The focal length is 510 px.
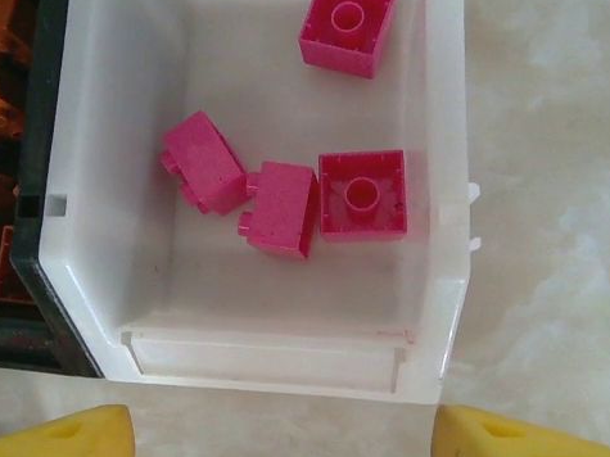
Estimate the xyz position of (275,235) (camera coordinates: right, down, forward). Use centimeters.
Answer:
(-1.1, 0.3, 18.2)

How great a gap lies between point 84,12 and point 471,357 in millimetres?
185

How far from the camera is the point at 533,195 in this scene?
208mm

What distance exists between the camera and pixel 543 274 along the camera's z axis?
0.202 metres

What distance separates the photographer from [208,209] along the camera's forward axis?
0.209 metres

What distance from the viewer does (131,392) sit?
0.213 m

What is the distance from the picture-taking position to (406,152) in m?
0.193

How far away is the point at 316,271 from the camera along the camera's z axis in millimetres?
210

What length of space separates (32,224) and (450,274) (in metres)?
0.120

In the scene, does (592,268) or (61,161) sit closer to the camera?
(61,161)

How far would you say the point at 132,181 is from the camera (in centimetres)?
18.0

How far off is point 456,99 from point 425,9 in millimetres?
30

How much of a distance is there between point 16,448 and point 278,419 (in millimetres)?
146

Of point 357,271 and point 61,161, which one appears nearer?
point 61,161

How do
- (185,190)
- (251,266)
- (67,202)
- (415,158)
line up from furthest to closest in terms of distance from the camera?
(251,266) > (185,190) > (415,158) > (67,202)

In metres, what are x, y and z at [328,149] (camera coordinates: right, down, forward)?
(0.010, -0.034, 0.218)

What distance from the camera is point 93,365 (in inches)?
6.99
